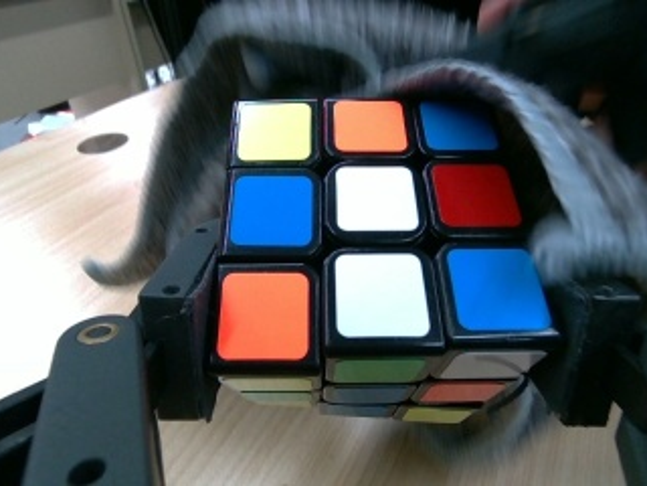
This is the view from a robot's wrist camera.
Distance from camera: which is greater, the spot at pixel [146, 49] or the spot at pixel [581, 395]? Answer in a sentence.

Comparing the spot at pixel [146, 49] with the spot at pixel [581, 395], the object at greater depth is the spot at pixel [146, 49].

Which one's further back, the spot at pixel [174, 112] or the spot at pixel [619, 223]? Answer in a sentence.

Looking at the spot at pixel [174, 112] and the spot at pixel [619, 223], the one further back is the spot at pixel [174, 112].

What distance separates the spot at pixel [63, 448] from the camera? Answer in a sentence.

The scene depth at the spot at pixel [63, 448] is 1.9 in.

